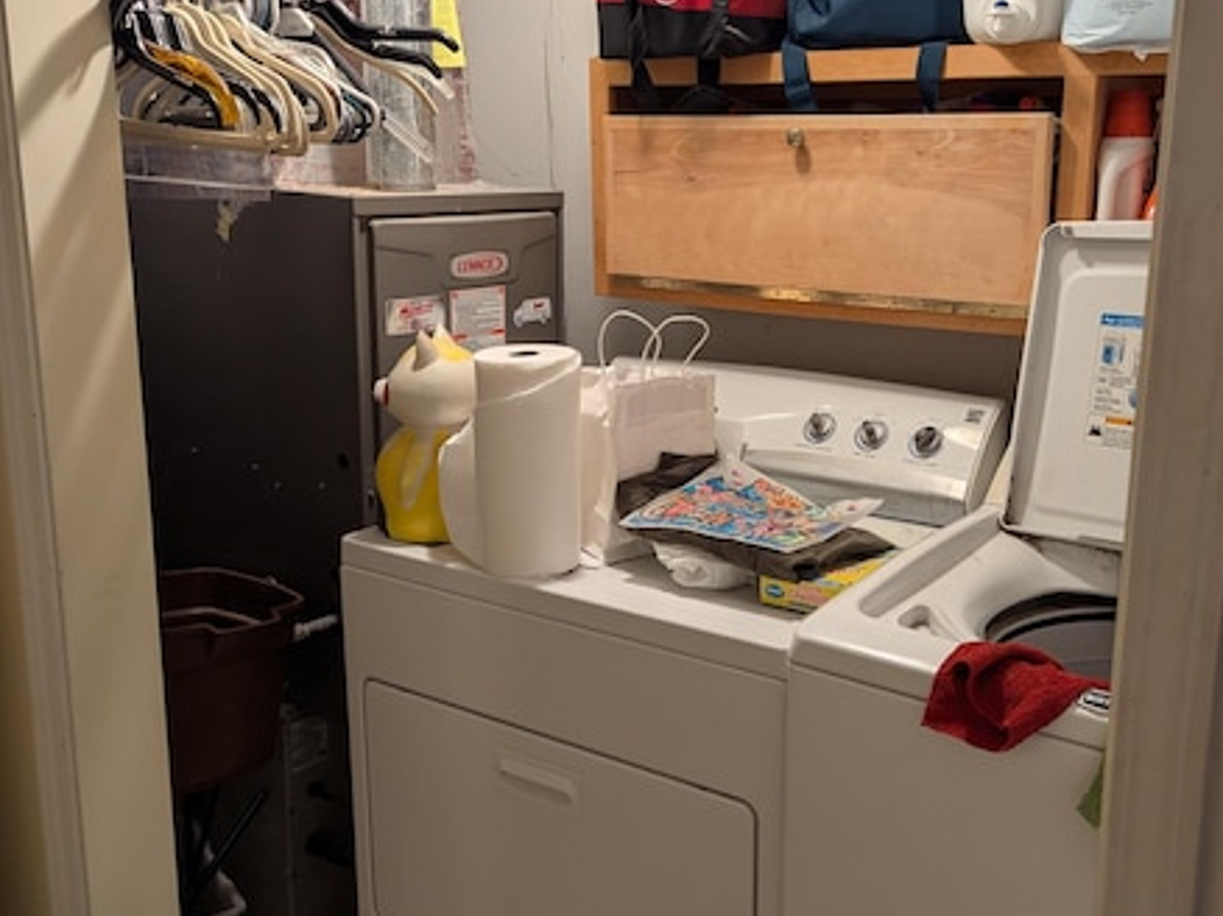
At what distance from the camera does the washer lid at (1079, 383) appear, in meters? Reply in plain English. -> The range from the camera to the washer lid at (1079, 383) is 2.059 meters.
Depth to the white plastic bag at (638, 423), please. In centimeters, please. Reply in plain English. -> The depth of the white plastic bag at (638, 423) is 203.9 centimeters.
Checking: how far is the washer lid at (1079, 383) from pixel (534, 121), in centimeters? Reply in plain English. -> The vector from the washer lid at (1079, 383) to pixel (534, 121) has a length of 116.5 centimeters.
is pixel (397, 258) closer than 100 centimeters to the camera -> No
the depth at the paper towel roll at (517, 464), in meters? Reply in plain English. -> From where the picture was taken, the paper towel roll at (517, 464) is about 1.894 meters away.
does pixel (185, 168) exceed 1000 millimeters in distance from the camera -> Yes
